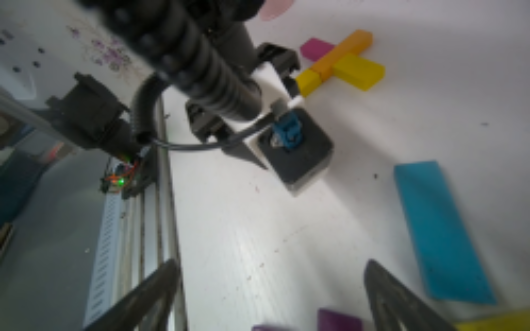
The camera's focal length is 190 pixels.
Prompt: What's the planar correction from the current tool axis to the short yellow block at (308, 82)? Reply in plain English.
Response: That's 2.3 inches to the right and 2.7 inches up.

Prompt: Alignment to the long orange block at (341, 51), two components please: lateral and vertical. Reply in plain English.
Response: Shift it 4.2 inches to the right and 4.1 inches up.

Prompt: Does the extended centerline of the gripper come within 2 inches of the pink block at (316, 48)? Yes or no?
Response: no

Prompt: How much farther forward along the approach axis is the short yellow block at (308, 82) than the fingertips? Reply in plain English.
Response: About 8.7 inches, forward only.

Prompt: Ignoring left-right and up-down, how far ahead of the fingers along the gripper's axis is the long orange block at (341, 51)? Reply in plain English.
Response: It's 9.6 inches.

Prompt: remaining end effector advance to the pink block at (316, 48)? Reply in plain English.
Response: Roughly 11.1 inches ahead of the tips.

